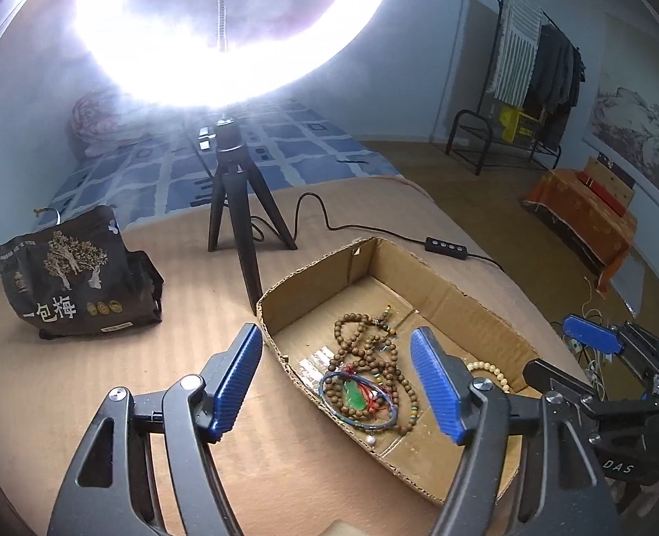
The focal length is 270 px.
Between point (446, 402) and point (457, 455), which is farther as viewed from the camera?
point (457, 455)

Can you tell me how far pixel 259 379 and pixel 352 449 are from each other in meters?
0.108

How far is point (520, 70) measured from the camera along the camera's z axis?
1.089 meters

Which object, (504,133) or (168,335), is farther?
(504,133)

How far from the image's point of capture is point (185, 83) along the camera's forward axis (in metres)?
0.153

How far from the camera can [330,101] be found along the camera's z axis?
53.50 inches

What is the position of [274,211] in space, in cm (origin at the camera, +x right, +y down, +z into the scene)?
(-6.5, -6.7, 30.6)

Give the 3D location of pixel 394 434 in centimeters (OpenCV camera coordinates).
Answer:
(5.6, 14.7, 19.9)

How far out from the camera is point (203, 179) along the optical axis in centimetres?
51.0

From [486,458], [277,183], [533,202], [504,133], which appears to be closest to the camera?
[486,458]

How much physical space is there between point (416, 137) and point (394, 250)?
184.2 centimetres

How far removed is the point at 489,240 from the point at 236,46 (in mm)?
1134

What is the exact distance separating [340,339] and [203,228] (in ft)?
0.890

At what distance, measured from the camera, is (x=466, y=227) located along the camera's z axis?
3.399 ft

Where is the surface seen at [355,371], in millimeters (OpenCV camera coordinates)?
(24, 96, 237)

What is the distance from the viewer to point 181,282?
304mm

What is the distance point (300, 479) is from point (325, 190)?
0.441 meters

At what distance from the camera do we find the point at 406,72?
1.347 metres

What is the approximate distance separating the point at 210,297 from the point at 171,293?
0.183 ft

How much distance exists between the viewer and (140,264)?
0.232 metres

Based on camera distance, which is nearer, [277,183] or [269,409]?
[269,409]

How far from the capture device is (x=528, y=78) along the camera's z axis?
114.9 cm

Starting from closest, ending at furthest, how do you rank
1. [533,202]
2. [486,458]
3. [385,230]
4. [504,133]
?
[486,458] → [385,230] → [533,202] → [504,133]
